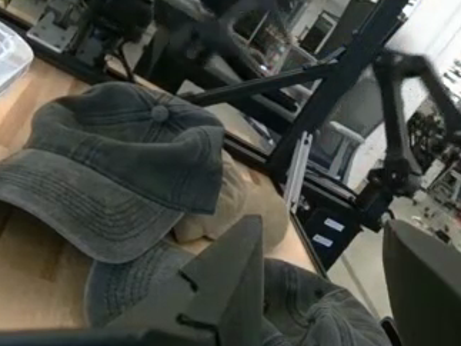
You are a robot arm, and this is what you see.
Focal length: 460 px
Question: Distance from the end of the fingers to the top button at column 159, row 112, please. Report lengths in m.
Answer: About 0.295 m.

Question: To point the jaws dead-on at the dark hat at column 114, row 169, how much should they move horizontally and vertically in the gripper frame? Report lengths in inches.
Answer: 5.4 in left; 2.7 in down.

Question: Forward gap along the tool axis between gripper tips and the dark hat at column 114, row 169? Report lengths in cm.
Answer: About 21.7 cm.

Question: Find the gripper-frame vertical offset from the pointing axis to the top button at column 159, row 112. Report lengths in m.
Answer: 0.038 m down.

